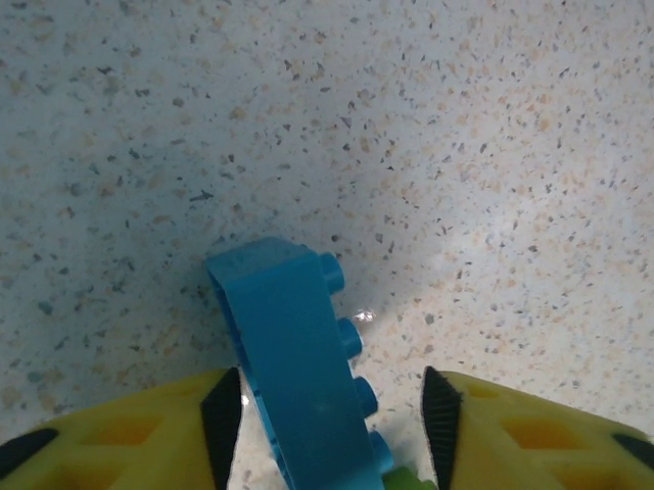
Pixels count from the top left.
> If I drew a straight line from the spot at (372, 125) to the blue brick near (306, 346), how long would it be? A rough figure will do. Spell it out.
Three inches
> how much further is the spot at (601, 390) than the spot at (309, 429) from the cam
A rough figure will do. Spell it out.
Four inches
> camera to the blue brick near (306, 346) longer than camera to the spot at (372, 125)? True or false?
False
